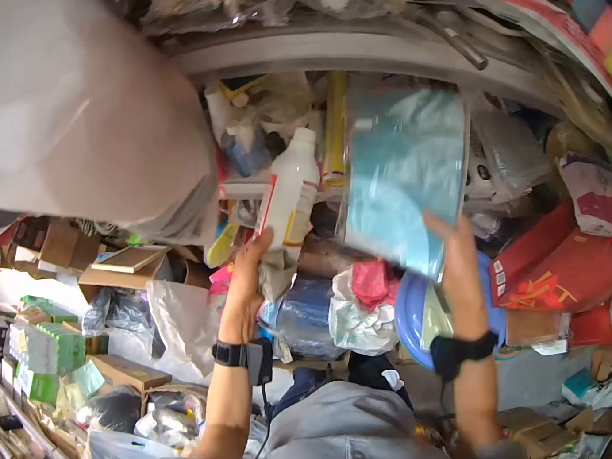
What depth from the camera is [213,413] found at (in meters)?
0.316

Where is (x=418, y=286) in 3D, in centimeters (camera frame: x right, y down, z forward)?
(29.4, 14.1, 64.8)

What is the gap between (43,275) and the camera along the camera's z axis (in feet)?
4.786

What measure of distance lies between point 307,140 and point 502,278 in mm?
610

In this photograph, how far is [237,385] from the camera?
1.116 feet

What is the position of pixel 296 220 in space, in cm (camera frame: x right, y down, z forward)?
(-1.2, -1.2, 35.9)

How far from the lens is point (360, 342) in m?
0.797

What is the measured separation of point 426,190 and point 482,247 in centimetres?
55.5

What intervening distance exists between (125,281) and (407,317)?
915 millimetres

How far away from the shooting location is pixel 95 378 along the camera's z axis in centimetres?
108.3

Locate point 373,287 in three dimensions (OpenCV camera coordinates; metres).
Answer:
(0.197, 0.162, 0.752)

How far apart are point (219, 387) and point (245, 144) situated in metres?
0.412

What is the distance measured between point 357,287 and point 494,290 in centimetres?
39.8

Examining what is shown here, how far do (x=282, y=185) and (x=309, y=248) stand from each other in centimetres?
56.1

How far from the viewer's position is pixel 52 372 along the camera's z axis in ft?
2.968

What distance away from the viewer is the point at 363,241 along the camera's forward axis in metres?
0.392

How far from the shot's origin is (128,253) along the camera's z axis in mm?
989

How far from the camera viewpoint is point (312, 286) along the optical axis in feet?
3.356
